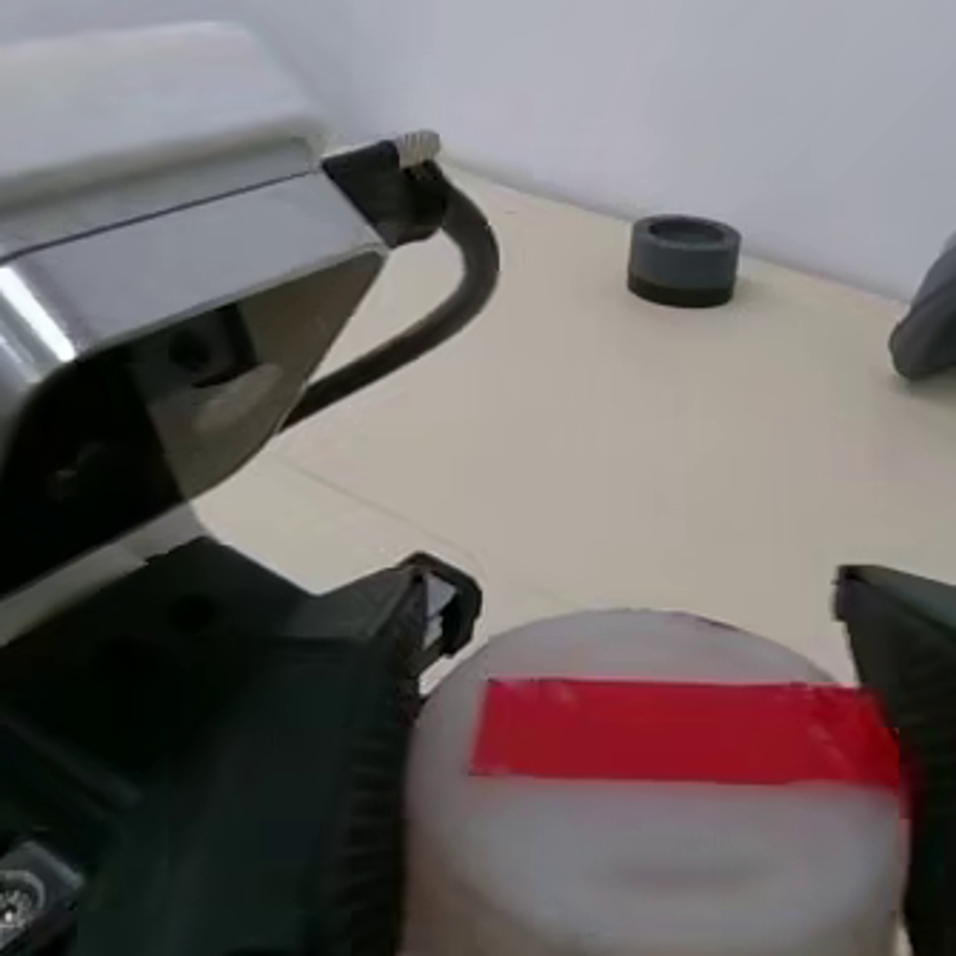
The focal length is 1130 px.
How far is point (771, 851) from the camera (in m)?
0.076
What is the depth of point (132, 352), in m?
0.085
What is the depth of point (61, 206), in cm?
8.4
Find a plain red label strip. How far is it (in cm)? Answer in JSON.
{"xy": [549, 729], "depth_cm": 8.2}
